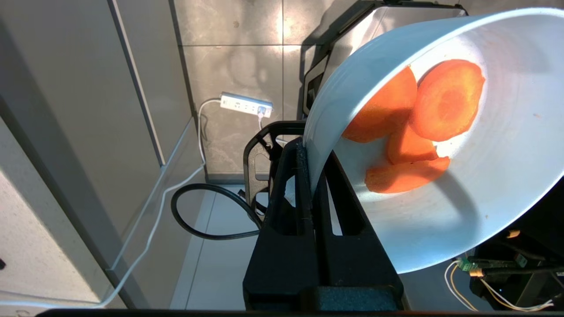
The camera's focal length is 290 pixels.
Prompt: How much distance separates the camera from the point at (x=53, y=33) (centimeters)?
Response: 42.6 centimeters.

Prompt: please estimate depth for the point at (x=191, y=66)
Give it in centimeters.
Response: Its depth is about 108.6 centimeters.

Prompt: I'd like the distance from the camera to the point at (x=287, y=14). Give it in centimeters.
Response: 97.9 centimeters from the camera.

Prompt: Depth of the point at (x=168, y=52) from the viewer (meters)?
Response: 0.867 meters from the camera.

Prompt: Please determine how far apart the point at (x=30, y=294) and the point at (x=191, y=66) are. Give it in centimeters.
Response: ~85.1 centimeters

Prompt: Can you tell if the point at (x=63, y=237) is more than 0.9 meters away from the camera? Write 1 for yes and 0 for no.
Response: 0

